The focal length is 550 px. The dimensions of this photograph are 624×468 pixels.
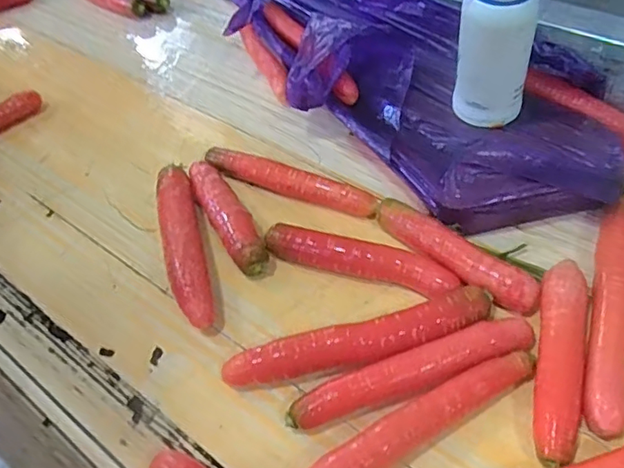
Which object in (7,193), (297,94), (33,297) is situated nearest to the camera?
(33,297)

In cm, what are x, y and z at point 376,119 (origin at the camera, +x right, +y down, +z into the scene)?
(8.4, -14.9, 70.6)

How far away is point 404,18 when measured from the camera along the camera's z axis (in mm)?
782

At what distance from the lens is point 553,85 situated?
2.223ft

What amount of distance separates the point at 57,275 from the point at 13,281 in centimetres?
5.5

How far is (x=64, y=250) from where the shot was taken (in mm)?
689

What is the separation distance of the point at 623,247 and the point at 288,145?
44.0 cm

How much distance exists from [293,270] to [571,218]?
326mm

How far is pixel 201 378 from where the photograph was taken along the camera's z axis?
1.754 ft

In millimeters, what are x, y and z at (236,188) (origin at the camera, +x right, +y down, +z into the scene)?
(-97, -58, 714)

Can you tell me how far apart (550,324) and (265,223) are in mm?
346

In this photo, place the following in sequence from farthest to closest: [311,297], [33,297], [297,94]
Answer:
[297,94], [33,297], [311,297]

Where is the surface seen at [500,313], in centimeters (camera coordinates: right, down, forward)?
(19.3, 8.1, 54.8)

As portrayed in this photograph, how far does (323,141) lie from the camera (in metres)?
0.763

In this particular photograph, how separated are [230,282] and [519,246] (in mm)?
319

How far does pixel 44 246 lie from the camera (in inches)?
27.64

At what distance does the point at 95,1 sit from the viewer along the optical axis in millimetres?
1084

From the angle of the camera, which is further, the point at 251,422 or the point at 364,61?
the point at 364,61

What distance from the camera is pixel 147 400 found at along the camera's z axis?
0.539 meters

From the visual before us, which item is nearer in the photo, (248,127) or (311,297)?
(311,297)

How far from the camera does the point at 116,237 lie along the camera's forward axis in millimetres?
691

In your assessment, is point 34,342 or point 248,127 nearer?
point 34,342

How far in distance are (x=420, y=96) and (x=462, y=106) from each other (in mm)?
66
